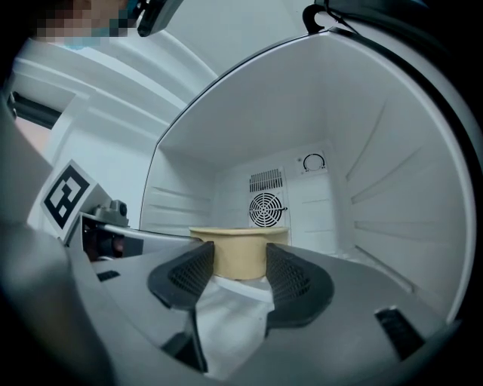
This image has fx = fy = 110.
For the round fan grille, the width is 81 millimeters.
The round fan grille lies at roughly 265 millimeters from the camera.
